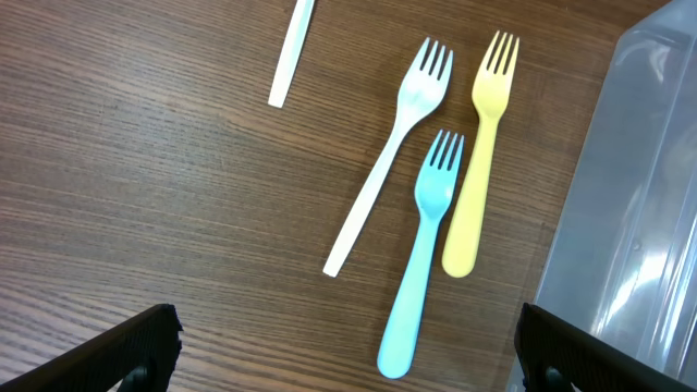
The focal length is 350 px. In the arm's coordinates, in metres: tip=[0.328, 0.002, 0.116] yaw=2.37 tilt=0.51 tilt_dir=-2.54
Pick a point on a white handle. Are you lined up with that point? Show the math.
White handle: pixel (366, 197)
Where the gripper would land: (325, 258)
Error right in the image: about 0.025 m
Error up in the image: about 0.039 m
Image right, in the arm's axes = (cos(yaw), sin(yaw)) = (cos(2.37), sin(2.37)) = (-0.717, 0.697)
Image up, in the arm's axes = (-sin(yaw), cos(yaw)) = (-0.697, -0.717)
Move = error right * image right + error up * image up = 0.025 * (-0.717, 0.697) + 0.039 * (-0.697, -0.717) = (-0.045, -0.011) m
New position = tip + move = (0.328, 0.002) + (-0.045, -0.011) = (0.283, -0.009) m
Distance to move = sqrt((-0.045)^2 + (-0.011)^2) = 0.046 m
Lined up (within 0.02 m)? 0.046 >= 0.02, so no
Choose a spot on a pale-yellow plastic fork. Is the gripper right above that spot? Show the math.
Pale-yellow plastic fork: pixel (494, 75)
Where the gripper would land: (325, 258)
Error right in the image: about 0.110 m
Error up in the image: about 0.121 m
Image right, in the arm's axes = (cos(yaw), sin(yaw)) = (cos(2.37), sin(2.37)) = (-0.717, 0.697)
Image up, in the arm's axes = (-sin(yaw), cos(yaw)) = (-0.697, -0.717)
Move = error right * image right + error up * image up = 0.110 * (-0.717, 0.697) + 0.121 * (-0.697, -0.717) = (-0.163, -0.010) m
New position = tip + move = (0.328, 0.002) + (-0.163, -0.010) = (0.165, -0.008) m
Distance to move = sqrt((-0.163)^2 + (-0.010)^2) = 0.163 m
Lined up (within 0.02 m)? 0.163 >= 0.02, so no
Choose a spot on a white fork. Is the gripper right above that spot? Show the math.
White fork: pixel (425, 83)
Where the gripper would land: (325, 258)
Error right in the image: about 0.060 m
Error up in the image: about 0.109 m
Image right, in the arm's axes = (cos(yaw), sin(yaw)) = (cos(2.37), sin(2.37)) = (-0.717, 0.697)
Image up, in the arm's axes = (-sin(yaw), cos(yaw)) = (-0.697, -0.717)
Move = error right * image right + error up * image up = 0.060 * (-0.717, 0.697) + 0.109 * (-0.697, -0.717) = (-0.119, -0.036) m
New position = tip + move = (0.328, 0.002) + (-0.119, -0.036) = (0.209, -0.034) m
Distance to move = sqrt((-0.119)^2 + (-0.036)^2) = 0.124 m
Lined up (within 0.02 m)? 0.124 >= 0.02, so no
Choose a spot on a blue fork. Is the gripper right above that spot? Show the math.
Blue fork: pixel (437, 180)
Where the gripper would land: (325, 258)
Error right in the image: about 0.071 m
Error up in the image: about 0.051 m
Image right, in the arm's axes = (cos(yaw), sin(yaw)) = (cos(2.37), sin(2.37)) = (-0.717, 0.697)
Image up, in the arm's axes = (-sin(yaw), cos(yaw)) = (-0.697, -0.717)
Move = error right * image right + error up * image up = 0.071 * (-0.717, 0.697) + 0.051 * (-0.697, -0.717) = (-0.086, 0.013) m
New position = tip + move = (0.328, 0.002) + (-0.086, 0.013) = (0.242, 0.015) m
Distance to move = sqrt((-0.086)^2 + 0.013^2) = 0.087 m
Lined up (within 0.02 m)? 0.087 >= 0.02, so no
